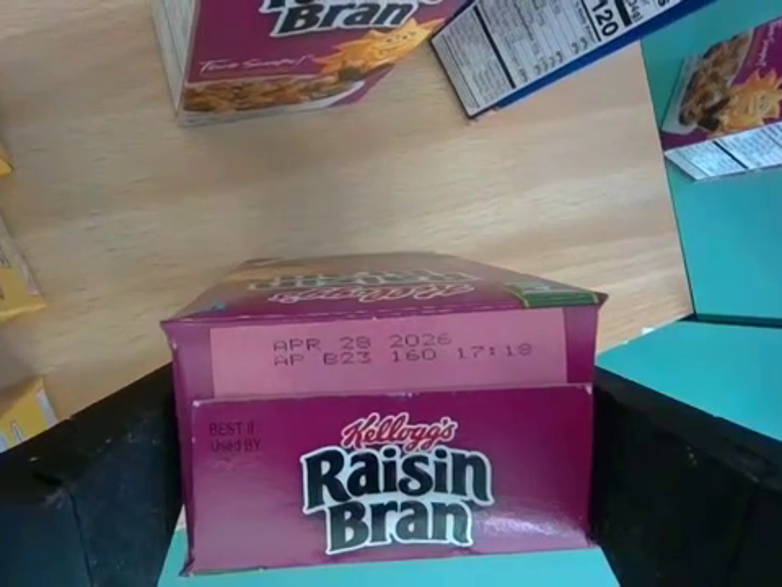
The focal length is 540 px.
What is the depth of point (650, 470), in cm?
8.2
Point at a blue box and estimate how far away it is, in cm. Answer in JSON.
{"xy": [554, 39], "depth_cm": 17.8}
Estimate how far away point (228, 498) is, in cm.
8.6
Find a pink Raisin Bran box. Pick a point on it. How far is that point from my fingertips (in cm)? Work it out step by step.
Where the fingertips would meet: pixel (391, 385), depth ≈ 10.9 cm
Pink Raisin Bran box: pixel (380, 414), depth ≈ 8.6 cm
Forward = object depth - fingertip depth = 8.6 - 10.9 = -2.3 cm
Right of the fingertips ≈ -0.4 cm
Down from the fingertips ≈ 0.1 cm
Straight-line distance = √(forward² + right² + down²) = √((-2.3)² + (-0.4)² + 0.1²) = 2.3 cm
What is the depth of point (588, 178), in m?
0.263
